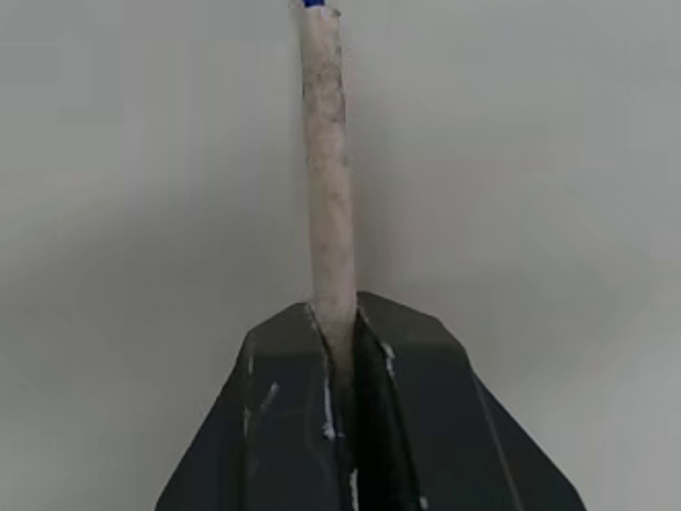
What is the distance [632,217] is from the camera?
0.112 meters

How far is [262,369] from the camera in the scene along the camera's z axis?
0.073m

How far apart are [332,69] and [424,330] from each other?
0.107ft

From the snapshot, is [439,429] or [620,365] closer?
[439,429]

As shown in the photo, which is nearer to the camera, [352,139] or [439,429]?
[439,429]

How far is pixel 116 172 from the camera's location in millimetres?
95

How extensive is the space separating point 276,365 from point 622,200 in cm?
6.0

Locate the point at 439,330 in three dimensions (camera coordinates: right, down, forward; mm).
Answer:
(10, 7, 81)

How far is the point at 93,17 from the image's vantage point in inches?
3.67

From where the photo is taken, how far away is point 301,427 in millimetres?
67

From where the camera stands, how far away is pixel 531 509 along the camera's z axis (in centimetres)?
6.5

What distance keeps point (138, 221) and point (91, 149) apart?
0.034 feet

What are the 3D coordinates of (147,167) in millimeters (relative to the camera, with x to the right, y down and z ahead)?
(-24, -11, 96)

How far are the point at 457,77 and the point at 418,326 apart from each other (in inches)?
1.45

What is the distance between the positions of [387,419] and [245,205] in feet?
0.119

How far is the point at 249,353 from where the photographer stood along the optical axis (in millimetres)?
76

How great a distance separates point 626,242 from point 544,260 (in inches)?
0.47

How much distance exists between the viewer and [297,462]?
2.54 inches

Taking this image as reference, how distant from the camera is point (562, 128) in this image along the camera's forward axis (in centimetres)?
10.8

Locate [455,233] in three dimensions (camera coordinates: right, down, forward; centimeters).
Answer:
(1.4, -0.3, 10.5)
